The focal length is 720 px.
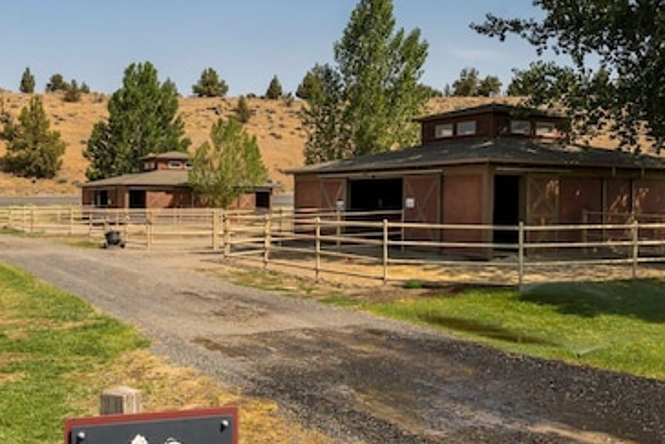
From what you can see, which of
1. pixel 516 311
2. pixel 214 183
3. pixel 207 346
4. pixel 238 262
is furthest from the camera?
pixel 214 183

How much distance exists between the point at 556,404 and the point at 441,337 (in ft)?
11.5

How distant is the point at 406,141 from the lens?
40.5 metres

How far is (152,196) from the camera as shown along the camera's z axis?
1746 inches

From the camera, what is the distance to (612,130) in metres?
23.4

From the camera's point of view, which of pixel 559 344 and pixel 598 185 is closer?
pixel 559 344

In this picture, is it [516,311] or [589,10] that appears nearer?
[516,311]

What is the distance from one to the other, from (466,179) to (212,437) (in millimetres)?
21946

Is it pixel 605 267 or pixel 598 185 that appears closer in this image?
pixel 605 267

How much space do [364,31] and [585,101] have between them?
19848 millimetres

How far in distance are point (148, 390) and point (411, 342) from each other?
441 cm

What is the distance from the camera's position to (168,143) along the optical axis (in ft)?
184

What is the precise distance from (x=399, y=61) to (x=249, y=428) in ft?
117

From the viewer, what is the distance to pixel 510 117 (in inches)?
1119

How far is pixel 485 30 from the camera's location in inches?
974

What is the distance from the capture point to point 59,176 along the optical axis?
70.8 meters

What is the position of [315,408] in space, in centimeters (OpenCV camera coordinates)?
(-19, 191, 741)

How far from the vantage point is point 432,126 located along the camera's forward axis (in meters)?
30.8

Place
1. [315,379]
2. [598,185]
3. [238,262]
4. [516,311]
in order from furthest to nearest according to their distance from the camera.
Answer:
[598,185], [238,262], [516,311], [315,379]

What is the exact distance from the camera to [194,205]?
147ft

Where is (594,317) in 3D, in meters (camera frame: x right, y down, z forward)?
(4.60, 1.68, 13.30)

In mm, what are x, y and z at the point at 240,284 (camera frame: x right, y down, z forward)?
(-2219, 1482, 16999)

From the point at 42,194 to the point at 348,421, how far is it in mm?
63605
